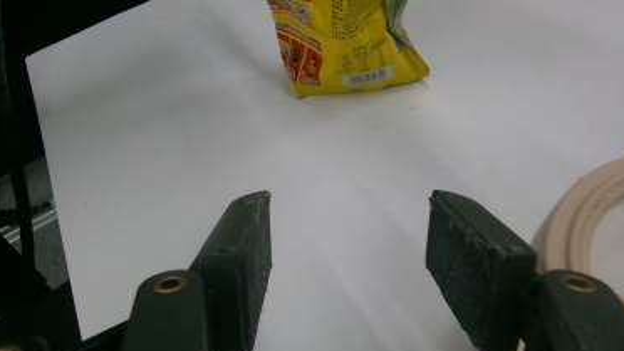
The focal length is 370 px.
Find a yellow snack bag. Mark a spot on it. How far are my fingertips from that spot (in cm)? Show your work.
Where the fingertips would meet: pixel (350, 222), depth ≈ 11.2 cm
Yellow snack bag: pixel (348, 52), depth ≈ 22.7 cm
Ahead = object depth - fingertip depth = 22.7 - 11.2 = 11.5 cm
Right of the fingertips ≈ 0.8 cm
Down from the fingertips ≈ -9.9 cm
Straight-line distance = sqrt(ahead^2 + right^2 + down^2) = sqrt(11.5^2 + 0.8^2 + (-9.9)^2) = 15.2 cm
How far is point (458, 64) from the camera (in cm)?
26.5
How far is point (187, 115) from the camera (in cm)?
28.5
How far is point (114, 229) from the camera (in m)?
0.232
